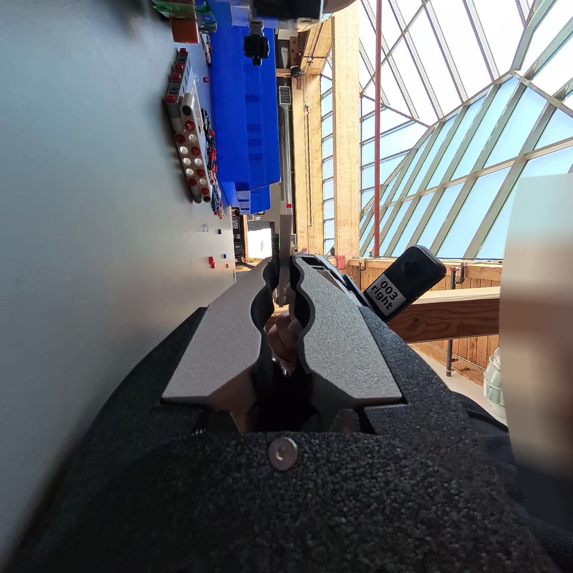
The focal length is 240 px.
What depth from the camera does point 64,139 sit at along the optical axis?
0.06m

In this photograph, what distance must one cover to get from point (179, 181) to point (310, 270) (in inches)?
4.57

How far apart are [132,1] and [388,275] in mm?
272

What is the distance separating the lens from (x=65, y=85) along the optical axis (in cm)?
6.3

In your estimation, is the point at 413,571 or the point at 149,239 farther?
the point at 149,239

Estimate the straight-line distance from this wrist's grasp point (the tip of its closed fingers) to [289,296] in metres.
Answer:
0.02

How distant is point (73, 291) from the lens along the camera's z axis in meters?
0.06

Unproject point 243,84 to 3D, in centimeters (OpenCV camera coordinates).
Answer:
(-7.1, -33.0, 39.4)

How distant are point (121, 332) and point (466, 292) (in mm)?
1301

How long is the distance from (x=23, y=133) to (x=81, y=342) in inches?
1.90

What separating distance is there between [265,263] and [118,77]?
9.3 cm

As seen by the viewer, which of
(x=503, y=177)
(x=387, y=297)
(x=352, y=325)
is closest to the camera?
(x=352, y=325)

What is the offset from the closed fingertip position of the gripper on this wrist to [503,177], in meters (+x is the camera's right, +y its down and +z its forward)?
(3.590, -1.782, 3.817)

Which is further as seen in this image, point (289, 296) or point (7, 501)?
point (289, 296)

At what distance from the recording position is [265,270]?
0.12 meters

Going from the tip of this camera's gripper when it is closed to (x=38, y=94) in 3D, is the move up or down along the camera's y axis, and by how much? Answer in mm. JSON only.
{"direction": "up", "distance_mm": 29}

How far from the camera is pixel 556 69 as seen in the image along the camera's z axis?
142.10 inches

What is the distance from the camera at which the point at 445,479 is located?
0.05 m

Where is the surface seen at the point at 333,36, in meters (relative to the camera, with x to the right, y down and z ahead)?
(0.935, -5.009, 4.812)

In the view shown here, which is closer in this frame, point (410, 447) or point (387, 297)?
point (410, 447)

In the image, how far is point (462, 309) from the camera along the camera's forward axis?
96.1 centimetres

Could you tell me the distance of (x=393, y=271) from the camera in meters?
0.27

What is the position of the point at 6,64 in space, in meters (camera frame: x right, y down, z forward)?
(-0.055, -0.044, 0.048)

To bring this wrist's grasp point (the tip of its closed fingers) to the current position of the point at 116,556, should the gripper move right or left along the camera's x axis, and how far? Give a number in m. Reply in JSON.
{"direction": "left", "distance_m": 0.027}

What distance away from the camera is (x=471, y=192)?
4.47 metres

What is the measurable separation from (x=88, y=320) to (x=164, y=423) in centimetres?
3.5

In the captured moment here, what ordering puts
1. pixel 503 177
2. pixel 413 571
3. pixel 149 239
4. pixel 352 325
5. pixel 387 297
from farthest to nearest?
pixel 503 177, pixel 387 297, pixel 149 239, pixel 352 325, pixel 413 571
